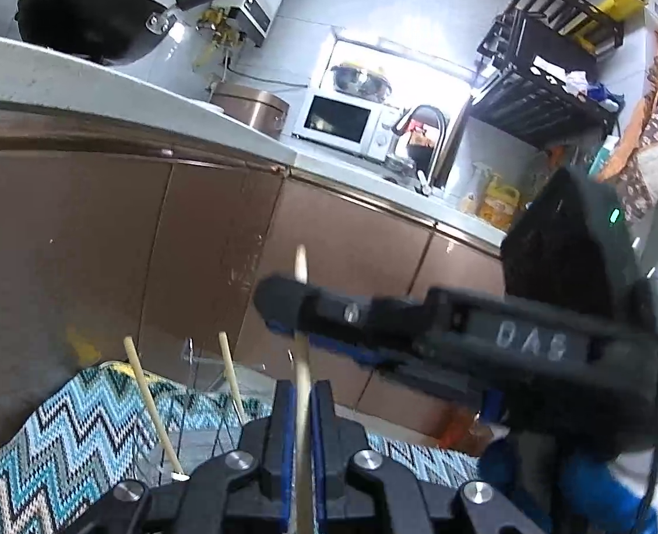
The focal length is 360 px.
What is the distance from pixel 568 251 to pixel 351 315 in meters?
0.096

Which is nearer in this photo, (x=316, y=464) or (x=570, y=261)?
(x=316, y=464)

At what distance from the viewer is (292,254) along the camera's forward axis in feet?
3.490

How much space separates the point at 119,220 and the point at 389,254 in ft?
2.576

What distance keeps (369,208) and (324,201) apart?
0.128m

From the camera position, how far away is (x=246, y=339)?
45.12 inches

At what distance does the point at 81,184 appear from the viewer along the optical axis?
0.904 ft

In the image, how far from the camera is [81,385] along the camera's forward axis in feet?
1.069

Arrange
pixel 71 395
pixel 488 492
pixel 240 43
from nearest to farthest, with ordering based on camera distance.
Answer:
pixel 488 492 < pixel 71 395 < pixel 240 43

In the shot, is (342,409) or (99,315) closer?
(99,315)

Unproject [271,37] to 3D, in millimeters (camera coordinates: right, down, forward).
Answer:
(-248, -1100, 1435)

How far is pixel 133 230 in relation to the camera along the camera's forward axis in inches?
15.55

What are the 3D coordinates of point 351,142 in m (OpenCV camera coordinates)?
(0.102, -0.537, 1.476)

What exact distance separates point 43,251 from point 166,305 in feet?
1.037

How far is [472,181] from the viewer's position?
144.8cm

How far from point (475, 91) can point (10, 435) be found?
166.1 cm

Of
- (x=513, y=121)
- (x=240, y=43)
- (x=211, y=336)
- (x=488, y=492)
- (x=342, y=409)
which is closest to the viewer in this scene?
(x=488, y=492)

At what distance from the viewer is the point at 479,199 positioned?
4.690 ft

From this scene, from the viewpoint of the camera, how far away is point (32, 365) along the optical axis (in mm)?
260

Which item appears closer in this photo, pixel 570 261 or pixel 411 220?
pixel 570 261

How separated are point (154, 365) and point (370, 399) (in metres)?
0.759

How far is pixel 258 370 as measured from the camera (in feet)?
3.813

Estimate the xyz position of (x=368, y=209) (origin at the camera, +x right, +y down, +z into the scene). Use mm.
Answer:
(114, -163, 1010)
